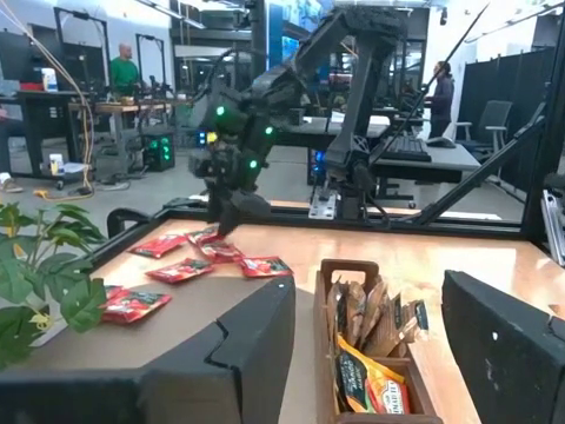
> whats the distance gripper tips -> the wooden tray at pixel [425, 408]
20.7 centimetres.
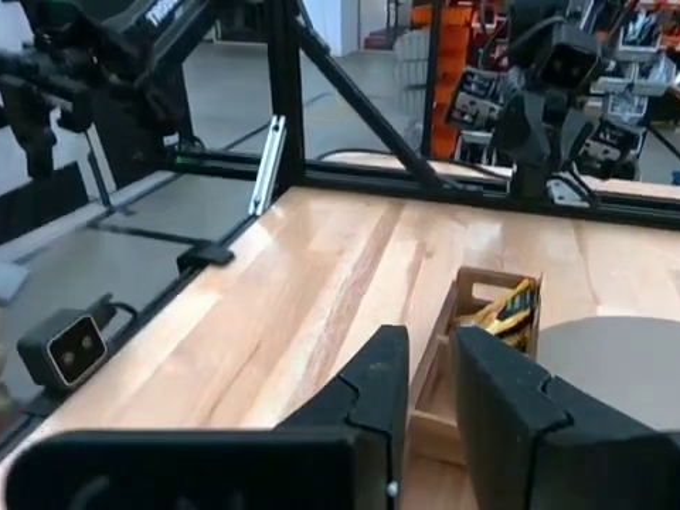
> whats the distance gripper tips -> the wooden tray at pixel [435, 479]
22.8 centimetres.
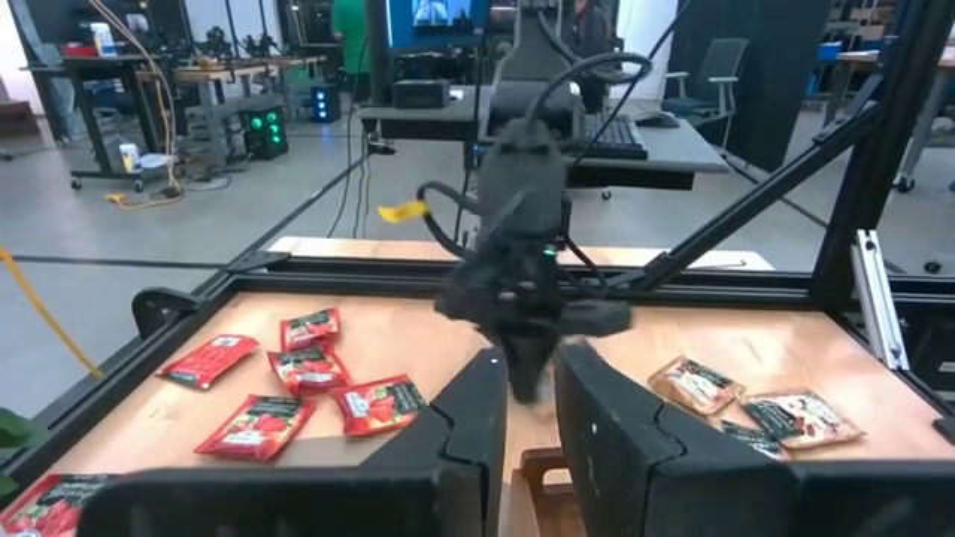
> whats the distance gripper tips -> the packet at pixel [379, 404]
33.4 centimetres.
